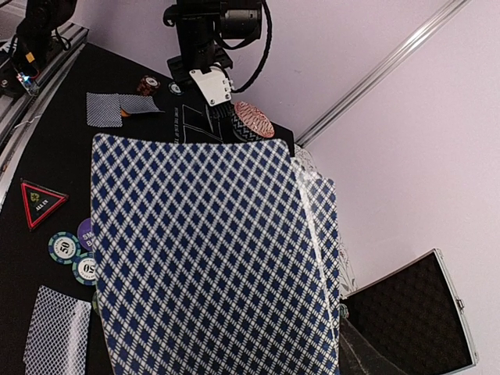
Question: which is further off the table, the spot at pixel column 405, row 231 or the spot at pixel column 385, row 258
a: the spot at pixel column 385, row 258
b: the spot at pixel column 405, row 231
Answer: b: the spot at pixel column 405, row 231

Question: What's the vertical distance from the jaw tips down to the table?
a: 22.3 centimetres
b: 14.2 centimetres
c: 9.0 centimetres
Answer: a: 22.3 centimetres

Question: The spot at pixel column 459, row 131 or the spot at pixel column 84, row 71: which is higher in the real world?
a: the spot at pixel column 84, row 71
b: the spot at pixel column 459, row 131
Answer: b: the spot at pixel column 459, row 131

